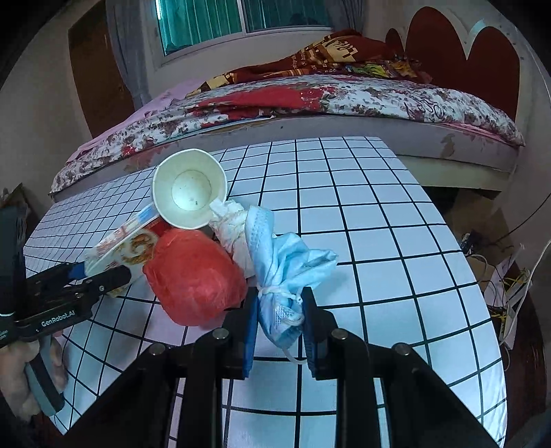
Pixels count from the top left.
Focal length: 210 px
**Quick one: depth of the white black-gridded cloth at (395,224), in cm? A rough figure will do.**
approx. 19 centimetres

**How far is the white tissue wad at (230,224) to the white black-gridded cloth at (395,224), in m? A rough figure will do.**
approx. 0.16 metres

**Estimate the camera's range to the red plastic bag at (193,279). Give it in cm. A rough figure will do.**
approx. 12 centimetres

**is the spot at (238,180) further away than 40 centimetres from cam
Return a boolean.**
false

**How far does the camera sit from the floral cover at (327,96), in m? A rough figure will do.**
approx. 0.37 metres

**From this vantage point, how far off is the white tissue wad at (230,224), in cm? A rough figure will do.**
approx. 17 centimetres

